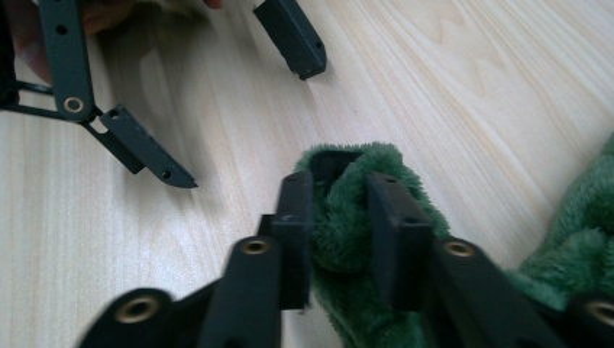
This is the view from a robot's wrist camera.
What's the depth of the point at [603, 135] in this frame? Tell me briefly.
Answer:
Somewhere near 0.152 metres.
Between the point at [203, 187] and the point at [449, 174], what's the distance? Tell me briefly.
Answer:
Around 0.111 metres.
The point at [70, 164] is less than 0.1 metres from camera, true?
Answer:
no
What is the depth value of the point at [203, 187]? Tell me briefly.
Answer:
Depth: 0.141 metres.
Depth of the point at [533, 173] from the viewer? Tell me briefly.
Answer:
Roughly 0.143 metres.
between the point at [516, 55] and the point at [87, 296] which is further from camera
Tell me briefly.
Answer:
The point at [516, 55], it's more distant.
At what distance from the camera does the point at [449, 174] appear? Tell me briefly.
Answer:
Looks like 0.143 metres.
